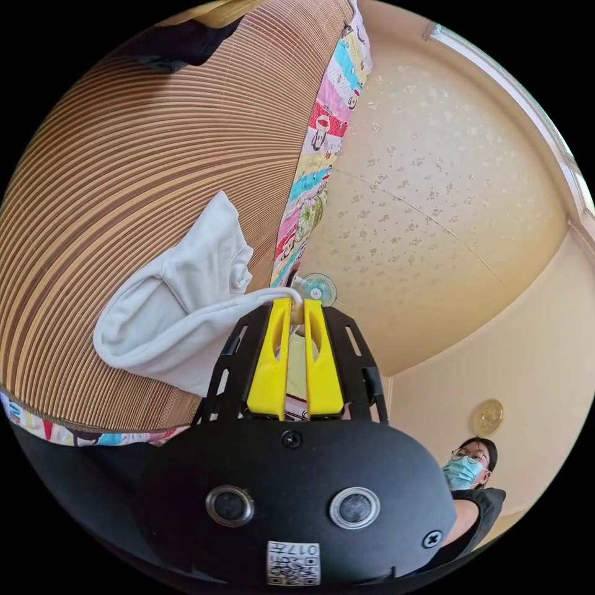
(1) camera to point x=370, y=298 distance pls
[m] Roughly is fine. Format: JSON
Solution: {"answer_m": 1.64}
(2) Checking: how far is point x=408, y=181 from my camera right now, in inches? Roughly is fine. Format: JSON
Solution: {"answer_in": 32}
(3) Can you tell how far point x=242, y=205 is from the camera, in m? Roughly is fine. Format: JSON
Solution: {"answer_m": 0.32}
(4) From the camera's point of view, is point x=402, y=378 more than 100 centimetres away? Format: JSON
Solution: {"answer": true}
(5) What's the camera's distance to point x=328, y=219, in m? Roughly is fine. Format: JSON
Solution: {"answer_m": 1.21}
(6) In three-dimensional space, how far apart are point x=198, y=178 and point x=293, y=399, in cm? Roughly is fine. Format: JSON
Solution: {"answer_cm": 228}
